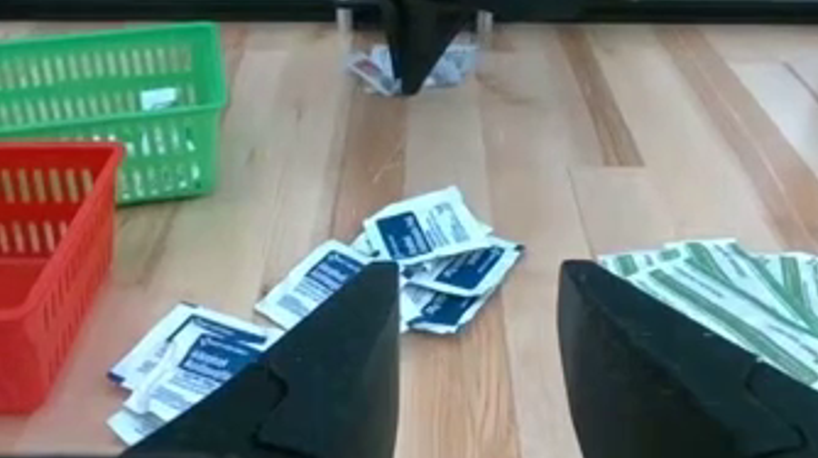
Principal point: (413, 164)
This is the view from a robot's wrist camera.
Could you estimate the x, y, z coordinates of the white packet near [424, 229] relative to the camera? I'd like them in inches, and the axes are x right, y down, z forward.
(0.2, 1.2, 14.7)

